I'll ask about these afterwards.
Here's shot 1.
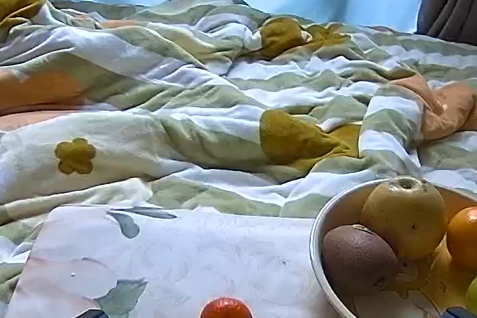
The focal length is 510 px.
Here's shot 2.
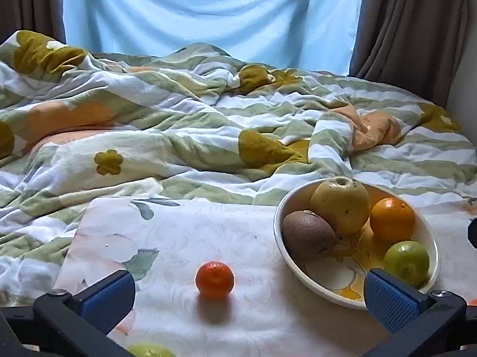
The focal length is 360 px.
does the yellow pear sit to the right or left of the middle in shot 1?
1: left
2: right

2

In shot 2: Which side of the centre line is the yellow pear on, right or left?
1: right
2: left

1

